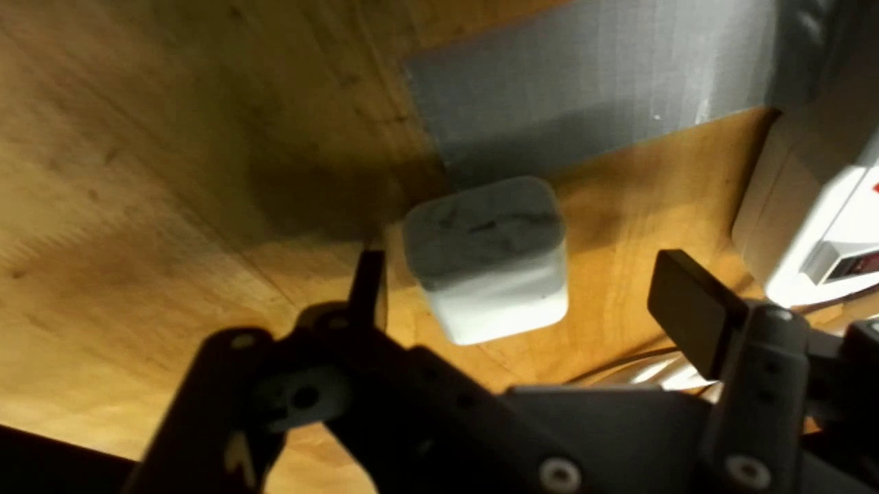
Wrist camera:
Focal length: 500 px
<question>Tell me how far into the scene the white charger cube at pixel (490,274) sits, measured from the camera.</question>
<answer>Roughly 12.7 centimeters.</answer>
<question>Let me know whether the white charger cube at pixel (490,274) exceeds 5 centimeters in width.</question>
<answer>Nope.</answer>
